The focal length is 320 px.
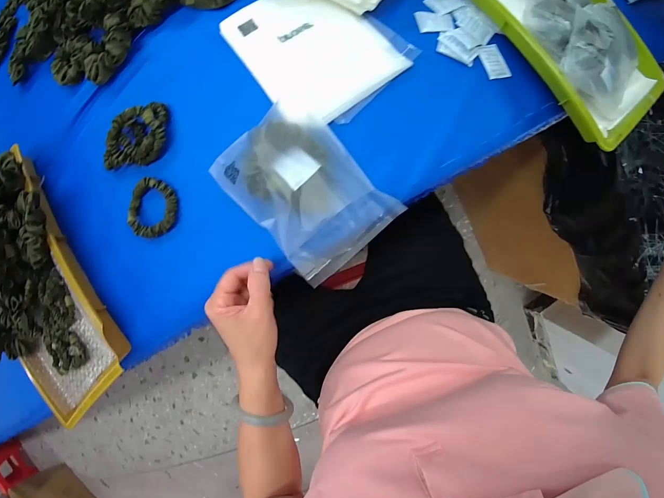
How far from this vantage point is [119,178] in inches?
13.33

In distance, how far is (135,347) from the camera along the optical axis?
1.172 feet

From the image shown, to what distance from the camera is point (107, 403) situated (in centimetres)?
122.3

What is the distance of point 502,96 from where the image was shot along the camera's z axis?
0.328 metres

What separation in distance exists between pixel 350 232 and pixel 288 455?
0.276 meters

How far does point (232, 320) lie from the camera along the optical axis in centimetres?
29.2

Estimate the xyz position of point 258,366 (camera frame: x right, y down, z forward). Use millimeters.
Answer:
(-72, 113, 293)

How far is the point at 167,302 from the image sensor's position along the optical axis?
0.348 meters

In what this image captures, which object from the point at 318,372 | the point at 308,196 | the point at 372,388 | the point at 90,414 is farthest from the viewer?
the point at 90,414

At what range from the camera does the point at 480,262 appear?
3.572 feet

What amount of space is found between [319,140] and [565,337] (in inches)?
39.15

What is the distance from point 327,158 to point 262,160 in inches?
2.45

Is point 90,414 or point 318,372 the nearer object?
point 318,372

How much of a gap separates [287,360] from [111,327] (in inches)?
11.30

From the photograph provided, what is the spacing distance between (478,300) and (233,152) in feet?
1.379

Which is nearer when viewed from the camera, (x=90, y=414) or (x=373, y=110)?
(x=373, y=110)

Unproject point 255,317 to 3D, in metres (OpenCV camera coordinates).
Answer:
(-0.070, 0.063, 0.289)

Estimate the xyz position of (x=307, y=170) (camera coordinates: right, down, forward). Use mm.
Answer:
(-23, -72, 293)

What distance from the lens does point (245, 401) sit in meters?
0.302

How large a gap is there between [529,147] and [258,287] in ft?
1.855

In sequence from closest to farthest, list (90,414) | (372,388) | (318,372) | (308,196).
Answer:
(308,196) < (372,388) < (318,372) < (90,414)

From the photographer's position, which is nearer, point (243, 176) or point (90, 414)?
point (243, 176)

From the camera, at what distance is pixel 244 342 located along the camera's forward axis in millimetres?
293
